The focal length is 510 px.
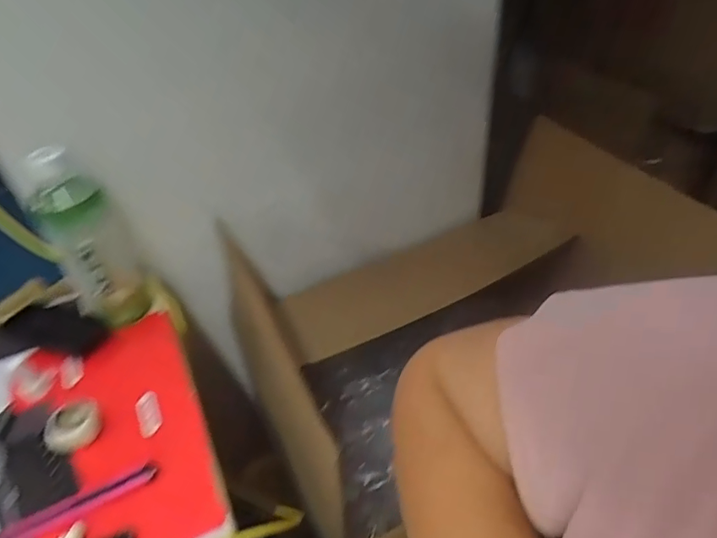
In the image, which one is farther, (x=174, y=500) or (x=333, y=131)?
(x=333, y=131)

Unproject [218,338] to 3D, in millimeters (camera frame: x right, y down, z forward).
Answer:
(-218, 109, 814)

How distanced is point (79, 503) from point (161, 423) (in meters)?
0.09

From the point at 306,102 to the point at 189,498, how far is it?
0.63 m

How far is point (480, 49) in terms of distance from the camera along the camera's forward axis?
0.70 meters

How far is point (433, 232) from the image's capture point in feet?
3.63

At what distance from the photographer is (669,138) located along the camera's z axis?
103.8cm

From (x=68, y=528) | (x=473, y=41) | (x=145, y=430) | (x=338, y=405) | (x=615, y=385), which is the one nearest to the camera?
(x=615, y=385)

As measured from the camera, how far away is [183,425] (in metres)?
0.48

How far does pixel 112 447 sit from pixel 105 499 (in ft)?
0.19

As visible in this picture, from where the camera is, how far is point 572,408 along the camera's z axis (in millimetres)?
231

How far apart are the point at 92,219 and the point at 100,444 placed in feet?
0.70

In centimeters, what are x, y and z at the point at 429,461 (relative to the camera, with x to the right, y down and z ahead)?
(4.4, 11.8, 31.1)

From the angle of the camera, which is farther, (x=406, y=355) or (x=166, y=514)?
(x=406, y=355)

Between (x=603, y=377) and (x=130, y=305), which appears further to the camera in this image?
(x=130, y=305)

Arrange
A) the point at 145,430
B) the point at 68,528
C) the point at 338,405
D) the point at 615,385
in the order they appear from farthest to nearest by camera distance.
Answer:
the point at 338,405 → the point at 145,430 → the point at 68,528 → the point at 615,385

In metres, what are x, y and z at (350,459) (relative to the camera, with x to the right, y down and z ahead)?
(-0.010, 0.273, 0.733)

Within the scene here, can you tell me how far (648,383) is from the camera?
0.20 m

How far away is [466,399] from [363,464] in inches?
18.61

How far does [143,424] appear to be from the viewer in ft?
1.63

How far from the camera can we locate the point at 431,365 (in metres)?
0.33

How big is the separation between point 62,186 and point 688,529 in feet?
1.78

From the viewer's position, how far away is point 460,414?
30.6 centimetres
